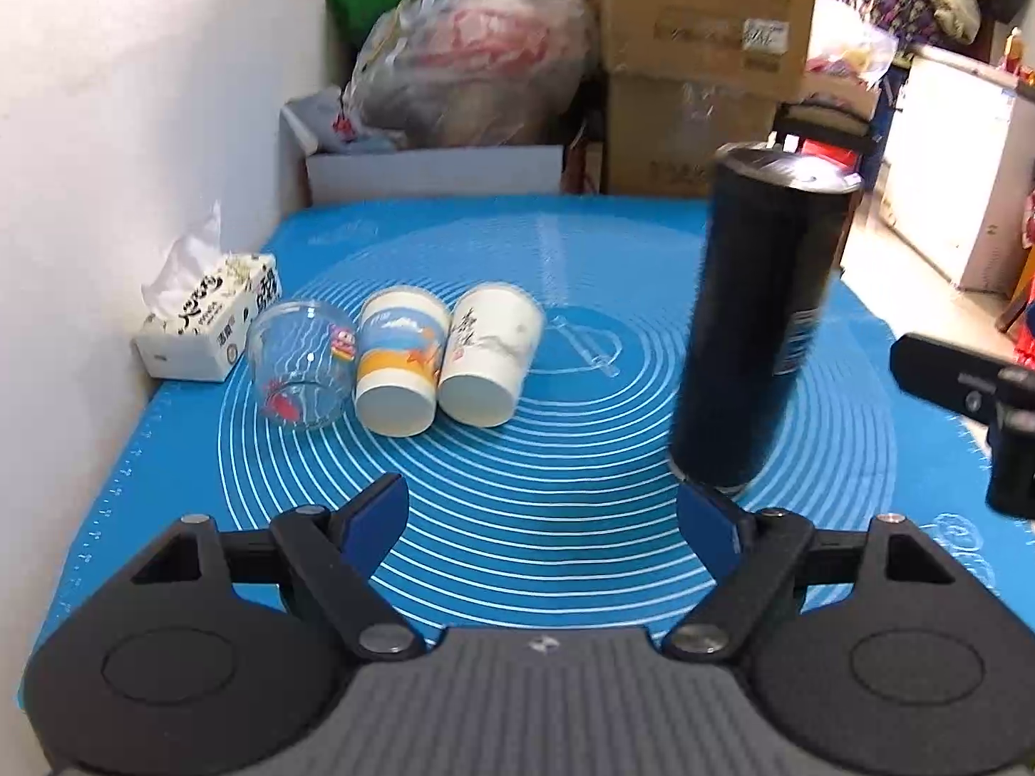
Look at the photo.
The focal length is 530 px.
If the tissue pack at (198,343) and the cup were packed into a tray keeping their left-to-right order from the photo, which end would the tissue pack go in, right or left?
left
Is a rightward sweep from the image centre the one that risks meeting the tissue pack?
no
